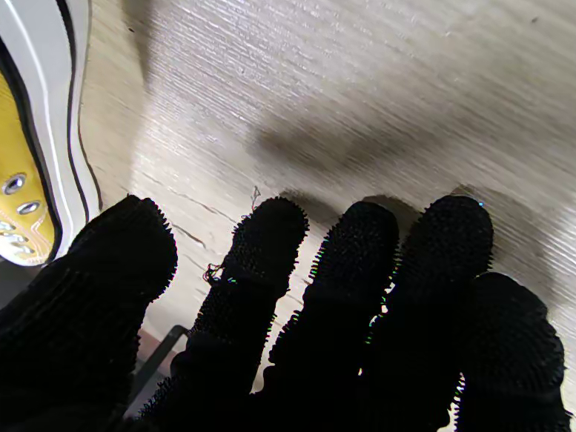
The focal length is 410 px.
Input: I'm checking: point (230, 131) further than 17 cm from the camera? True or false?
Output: False
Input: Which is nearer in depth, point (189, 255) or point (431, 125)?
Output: Point (431, 125)
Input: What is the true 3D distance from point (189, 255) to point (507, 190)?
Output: 16.7 cm
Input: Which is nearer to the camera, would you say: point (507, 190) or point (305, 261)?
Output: Point (507, 190)
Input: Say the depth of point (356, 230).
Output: 9.8 cm
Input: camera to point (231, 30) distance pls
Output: 9.0 cm
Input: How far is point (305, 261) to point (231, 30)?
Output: 8.4 cm
